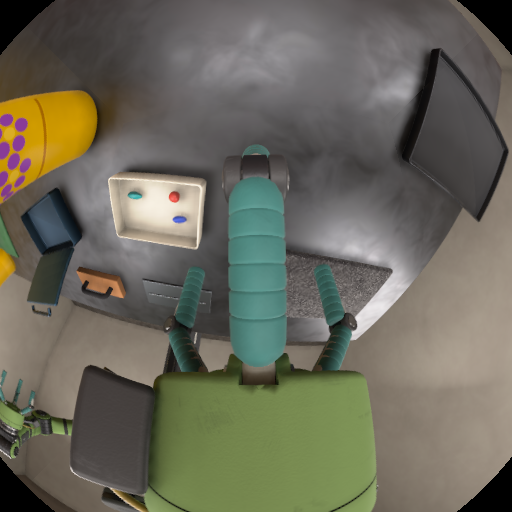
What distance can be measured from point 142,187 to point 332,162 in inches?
10.45

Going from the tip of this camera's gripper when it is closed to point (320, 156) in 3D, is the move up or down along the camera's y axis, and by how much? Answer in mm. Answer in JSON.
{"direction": "up", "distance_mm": 119}

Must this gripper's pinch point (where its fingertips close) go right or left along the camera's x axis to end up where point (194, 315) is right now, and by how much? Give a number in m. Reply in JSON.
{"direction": "left", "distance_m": 0.043}

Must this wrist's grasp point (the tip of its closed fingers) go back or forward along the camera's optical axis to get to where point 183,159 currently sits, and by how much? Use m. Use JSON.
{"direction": "forward", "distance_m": 0.088}

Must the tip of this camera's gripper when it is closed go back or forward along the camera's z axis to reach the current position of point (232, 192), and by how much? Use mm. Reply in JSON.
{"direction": "back", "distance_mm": 87}

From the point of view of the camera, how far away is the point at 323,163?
0.228m

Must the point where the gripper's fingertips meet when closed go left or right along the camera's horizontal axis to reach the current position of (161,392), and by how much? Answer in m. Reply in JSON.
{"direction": "left", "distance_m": 0.028}

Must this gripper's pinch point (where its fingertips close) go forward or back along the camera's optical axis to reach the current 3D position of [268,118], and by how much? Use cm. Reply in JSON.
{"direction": "forward", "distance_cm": 6.0}

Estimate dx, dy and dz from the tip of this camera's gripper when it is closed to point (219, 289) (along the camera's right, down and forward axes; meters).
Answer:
(-0.074, 0.076, 0.246)

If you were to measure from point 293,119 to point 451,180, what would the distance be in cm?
32.1

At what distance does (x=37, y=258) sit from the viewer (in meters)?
0.314

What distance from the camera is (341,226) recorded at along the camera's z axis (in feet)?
0.954

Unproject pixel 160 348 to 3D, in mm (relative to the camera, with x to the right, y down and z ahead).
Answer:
(-1083, 1049, 1873)

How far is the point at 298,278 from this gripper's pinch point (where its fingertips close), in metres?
0.230

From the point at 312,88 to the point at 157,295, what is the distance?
1.476 feet

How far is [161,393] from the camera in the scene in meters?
0.040

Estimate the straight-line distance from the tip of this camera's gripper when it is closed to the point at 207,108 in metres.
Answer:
0.181

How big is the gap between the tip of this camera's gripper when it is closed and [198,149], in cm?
16.5

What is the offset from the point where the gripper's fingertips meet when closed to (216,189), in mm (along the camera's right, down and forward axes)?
(-55, -80, 118)

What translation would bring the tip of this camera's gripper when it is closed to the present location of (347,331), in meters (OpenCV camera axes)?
(0.055, 0.057, -0.026)
